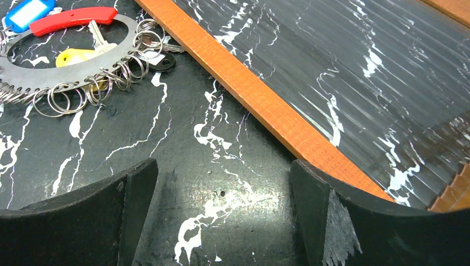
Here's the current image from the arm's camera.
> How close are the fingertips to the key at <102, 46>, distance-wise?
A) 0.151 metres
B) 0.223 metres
A
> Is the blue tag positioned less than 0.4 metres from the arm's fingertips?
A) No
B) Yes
B
